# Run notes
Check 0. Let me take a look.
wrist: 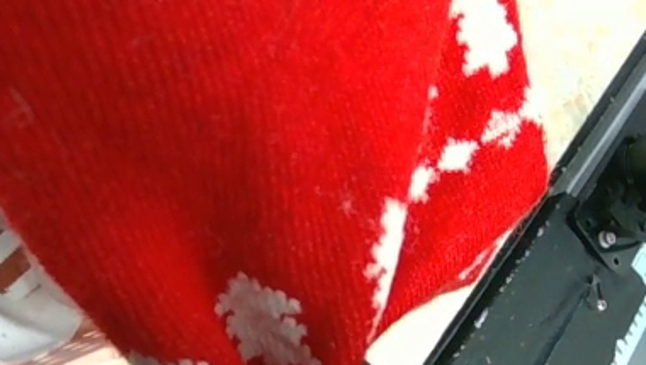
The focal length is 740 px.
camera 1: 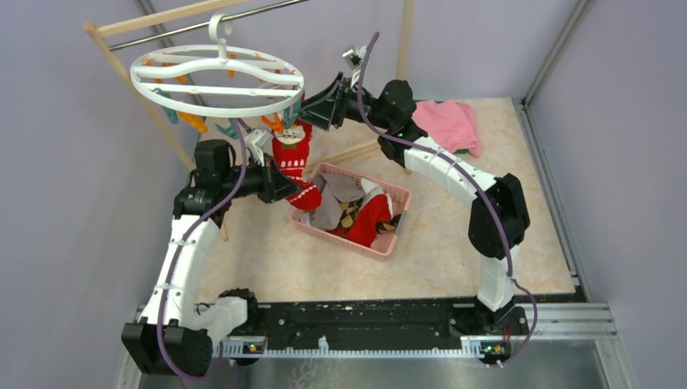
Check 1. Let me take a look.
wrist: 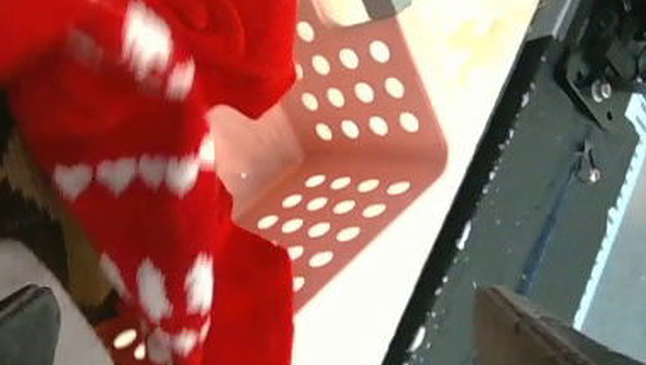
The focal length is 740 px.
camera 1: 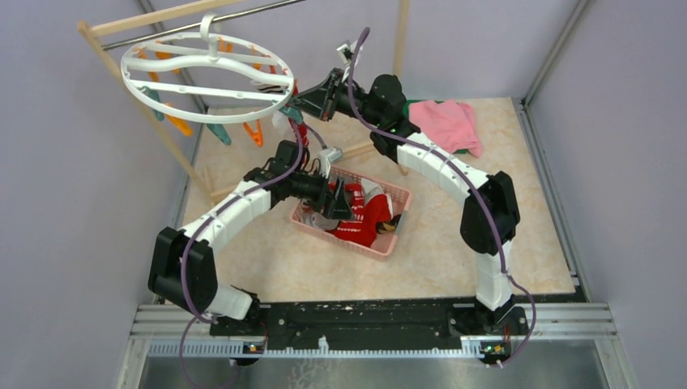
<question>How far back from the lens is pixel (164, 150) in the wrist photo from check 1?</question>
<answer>0.144 m</answer>
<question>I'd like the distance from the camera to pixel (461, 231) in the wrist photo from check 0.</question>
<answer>0.094 m</answer>
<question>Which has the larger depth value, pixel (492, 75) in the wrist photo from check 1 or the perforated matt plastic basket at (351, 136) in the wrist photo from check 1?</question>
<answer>Pixel (492, 75) in the wrist photo from check 1</answer>
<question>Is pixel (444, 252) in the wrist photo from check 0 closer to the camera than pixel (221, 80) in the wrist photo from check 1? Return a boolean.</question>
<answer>True</answer>
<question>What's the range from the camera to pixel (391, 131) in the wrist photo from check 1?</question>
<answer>0.290 m</answer>
